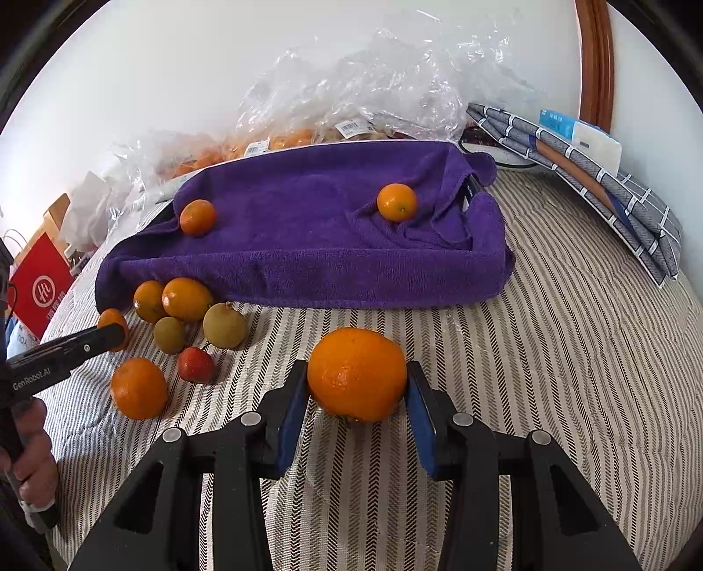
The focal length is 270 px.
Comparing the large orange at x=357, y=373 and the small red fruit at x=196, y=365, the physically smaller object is the small red fruit.
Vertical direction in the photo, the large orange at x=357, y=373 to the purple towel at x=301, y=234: up.
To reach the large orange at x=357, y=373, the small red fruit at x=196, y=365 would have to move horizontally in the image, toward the right.
